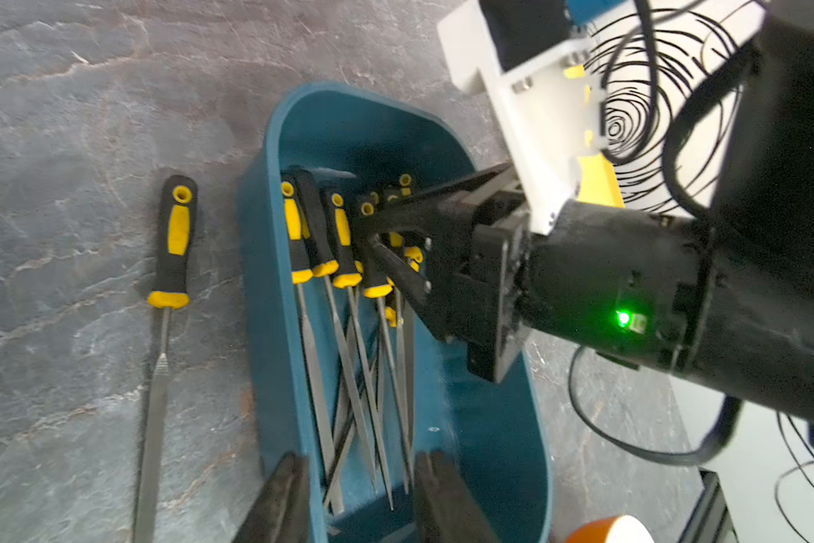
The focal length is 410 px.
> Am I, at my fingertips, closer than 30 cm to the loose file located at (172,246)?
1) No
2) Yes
2) Yes
